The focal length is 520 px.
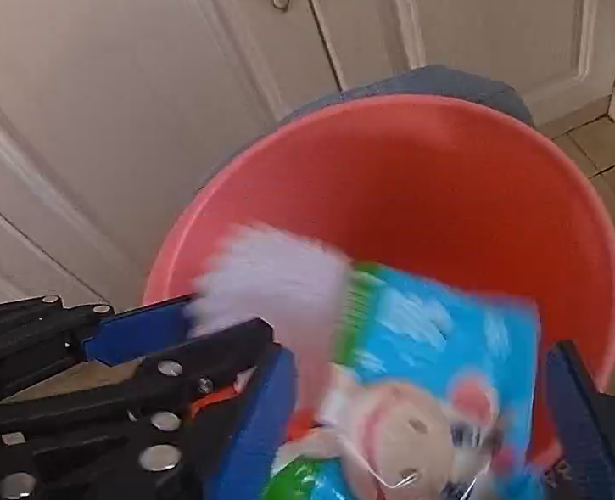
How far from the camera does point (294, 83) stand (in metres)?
0.53

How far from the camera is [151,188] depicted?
1.903 ft

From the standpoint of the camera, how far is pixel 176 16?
16.84 inches

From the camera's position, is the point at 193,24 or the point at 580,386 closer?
the point at 580,386

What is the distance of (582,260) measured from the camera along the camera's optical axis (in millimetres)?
212

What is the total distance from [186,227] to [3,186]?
0.37m

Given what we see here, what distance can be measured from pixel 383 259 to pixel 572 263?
0.17 meters

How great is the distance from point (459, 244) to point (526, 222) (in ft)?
0.24

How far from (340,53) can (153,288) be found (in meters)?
0.36

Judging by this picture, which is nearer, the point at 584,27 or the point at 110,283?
the point at 584,27

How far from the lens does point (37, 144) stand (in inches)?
18.91

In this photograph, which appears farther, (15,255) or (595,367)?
(15,255)

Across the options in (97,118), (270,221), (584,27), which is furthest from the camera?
(584,27)

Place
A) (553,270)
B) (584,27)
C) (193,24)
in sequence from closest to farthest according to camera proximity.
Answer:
(553,270)
(193,24)
(584,27)

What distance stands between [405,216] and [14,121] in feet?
1.28

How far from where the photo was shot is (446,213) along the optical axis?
31.4 cm

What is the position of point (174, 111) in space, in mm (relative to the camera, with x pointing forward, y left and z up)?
(511, 140, 137)

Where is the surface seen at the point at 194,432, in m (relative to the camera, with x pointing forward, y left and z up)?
(0.092, 0.022, -0.033)

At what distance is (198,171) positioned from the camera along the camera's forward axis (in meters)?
0.58

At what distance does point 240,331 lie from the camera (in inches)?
6.35

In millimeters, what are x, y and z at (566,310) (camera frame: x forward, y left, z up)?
(230, -124, -31)

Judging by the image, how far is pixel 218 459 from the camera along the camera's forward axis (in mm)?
83

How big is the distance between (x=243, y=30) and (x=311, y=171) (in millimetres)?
241
